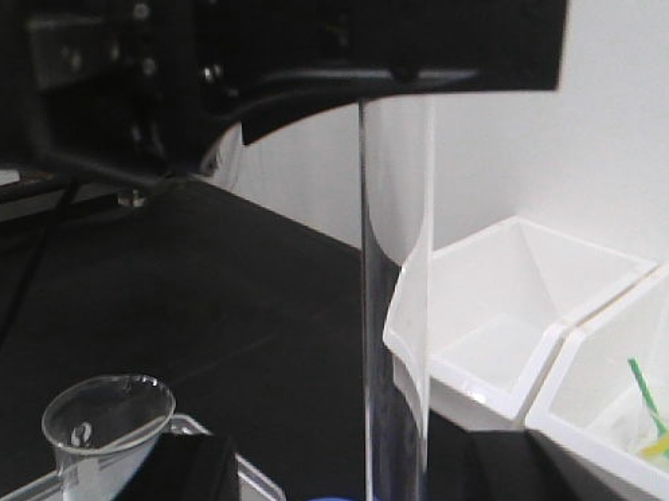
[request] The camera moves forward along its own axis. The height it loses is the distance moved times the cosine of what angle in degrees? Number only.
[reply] 67
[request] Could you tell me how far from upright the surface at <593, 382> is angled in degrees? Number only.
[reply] 3
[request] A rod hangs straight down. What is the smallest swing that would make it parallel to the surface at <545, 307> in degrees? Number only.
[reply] 20
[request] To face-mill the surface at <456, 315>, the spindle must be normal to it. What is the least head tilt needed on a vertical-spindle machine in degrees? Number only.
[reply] 87
